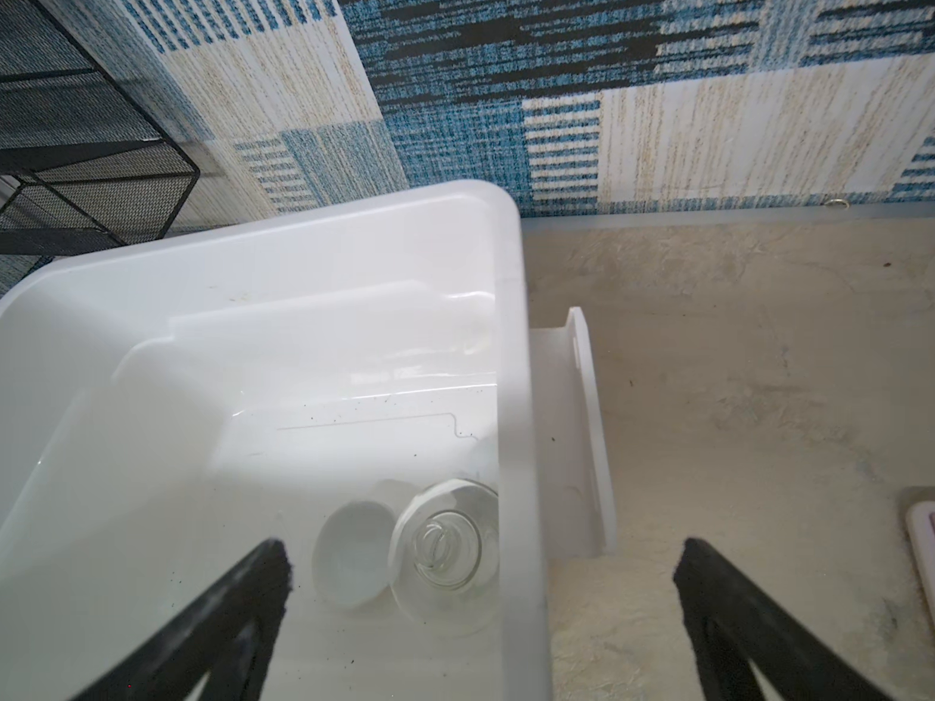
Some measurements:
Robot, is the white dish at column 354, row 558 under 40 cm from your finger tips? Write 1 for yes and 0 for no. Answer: 1
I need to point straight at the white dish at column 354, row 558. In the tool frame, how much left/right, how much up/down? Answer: 8.4 cm left; 15.9 cm down
